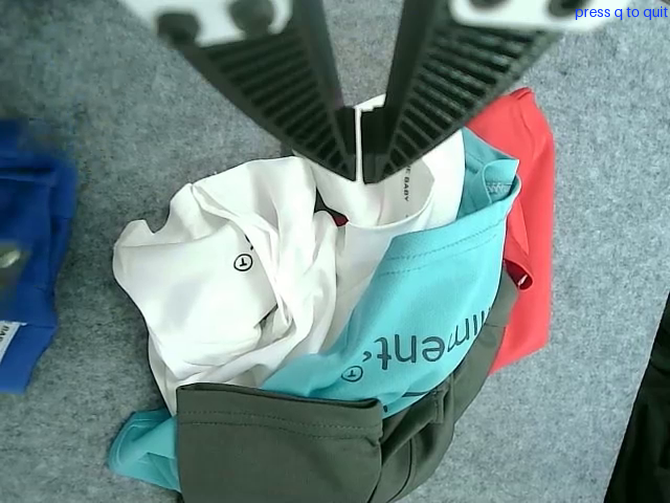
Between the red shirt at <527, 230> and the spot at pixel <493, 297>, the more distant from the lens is the red shirt at <527, 230>.
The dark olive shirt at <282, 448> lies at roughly 23.8 centimeters from the camera.
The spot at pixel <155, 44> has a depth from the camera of 26.8 centimeters.
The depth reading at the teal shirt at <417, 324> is 22.6 centimeters.
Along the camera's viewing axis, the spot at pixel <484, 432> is 37.0 centimeters out.
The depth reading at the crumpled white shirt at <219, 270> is 26.2 centimeters.
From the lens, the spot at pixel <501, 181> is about 24.2 centimeters away.
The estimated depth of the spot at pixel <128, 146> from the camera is 27.3 centimeters.
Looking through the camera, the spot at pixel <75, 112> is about 26.3 centimeters away.
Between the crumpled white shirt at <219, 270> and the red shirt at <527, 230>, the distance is 19.8 centimeters.
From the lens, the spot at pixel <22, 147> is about 25.8 centimeters away.
